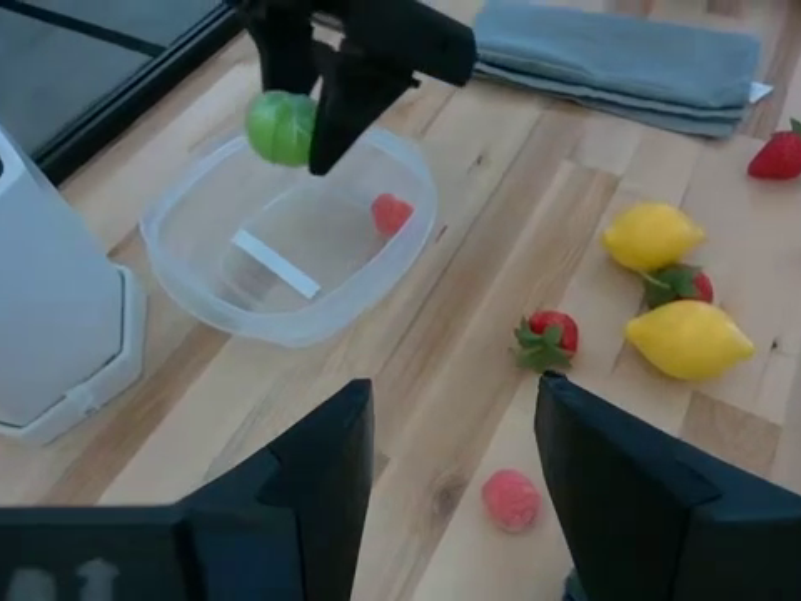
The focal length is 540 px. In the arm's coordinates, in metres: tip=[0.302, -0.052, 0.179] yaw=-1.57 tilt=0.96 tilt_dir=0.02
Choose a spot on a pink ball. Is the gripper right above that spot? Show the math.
Pink ball: pixel (508, 491)
Where the gripper would land: (433, 565)
Error right in the picture ≈ 0.037 m
Error up in the picture ≈ 0.029 m
Picture right, in the arm's axes = (cos(yaw), sin(yaw)) = (cos(-1.57), sin(-1.57)) = (0.001, -1.000)
Picture up, in the arm's axes = (-sin(yaw), cos(yaw)) = (1.000, 0.001)
Move = error right · picture right + error up · picture up = 0.037 · (0.001, -1.000) + 0.029 · (1.000, 0.001) = (0.029, -0.037) m
Target = tip + move = (0.302, -0.052) + (0.029, -0.037) = (0.331, -0.089) m
Length of the move = √(0.029² + (-0.037)²) = 0.047 m
Lined up (within 0.02 m)? 0.047 ≥ 0.02, so no
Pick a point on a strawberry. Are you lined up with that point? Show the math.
Strawberry: pixel (790, 156)
Where the gripper would land: (433, 565)
Error right in the picture ≈ 0.250 m
Error up in the picture ≈ 0.245 m
Picture right, in the arm's axes = (cos(yaw), sin(yaw)) = (cos(-1.57), sin(-1.57)) = (0.001, -1.000)
Picture up, in the arm's axes = (-sin(yaw), cos(yaw)) = (1.000, 0.001)
Move = error right · picture right + error up · picture up = 0.250 · (0.001, -1.000) + 0.245 · (1.000, 0.001) = (0.245, -0.250) m
Target = tip + move = (0.302, -0.052) + (0.245, -0.250) = (0.547, -0.302) m
Length of the move = √(0.245² + (-0.250)²) = 0.350 m
Lined up (within 0.02 m)? 0.350 ≥ 0.02, so no
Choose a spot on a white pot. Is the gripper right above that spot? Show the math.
White pot: pixel (4, 331)
Where the gripper would land: (433, 565)
Error right in the picture ≈ -0.201 m
Error up in the picture ≈ 0.087 m
Picture right, in the arm's axes = (cos(yaw), sin(yaw)) = (cos(-1.57), sin(-1.57)) = (0.001, -1.000)
Picture up, in the arm's axes = (-sin(yaw), cos(yaw)) = (1.000, 0.001)
Move = error right · picture right + error up · picture up = -0.201 · (0.001, -1.000) + 0.087 · (1.000, 0.001) = (0.087, 0.201) m
Target = tip + move = (0.302, -0.052) + (0.087, 0.201) = (0.389, 0.149) m
Length of the move = √(0.087² + 0.201²) = 0.219 m
Lined up (within 0.02 m)? 0.219 ≥ 0.02, so no
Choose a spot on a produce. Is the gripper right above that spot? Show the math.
Produce: pixel (686, 336)
Where the gripper would land: (433, 565)
Error right in the picture ≈ 0.136 m
Error up in the picture ≈ 0.102 m
Picture right, in the arm's axes = (cos(yaw), sin(yaw)) = (cos(-1.57), sin(-1.57)) = (0.001, -1.000)
Picture up, in the arm's axes = (-sin(yaw), cos(yaw)) = (1.000, 0.001)
Move = error right · picture right + error up · picture up = 0.136 · (0.001, -1.000) + 0.102 · (1.000, 0.001) = (0.102, -0.136) m
Target = tip + move = (0.302, -0.052) + (0.102, -0.136) = (0.404, -0.188) m
Length of the move = √(0.102² + (-0.136)²) = 0.170 m
Lined up (within 0.02 m)? 0.170 ≥ 0.02, so no
